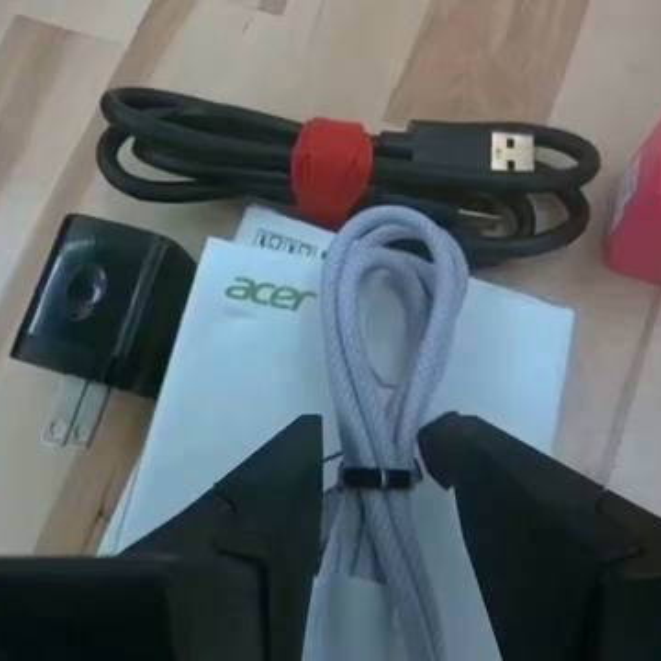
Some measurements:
The arm's lateral step to align the jaws with the white booklet at pixel 246,369 is 1 inch to the left.
Relative to the gripper, the small black charger block at pixel 100,327 is on the left.
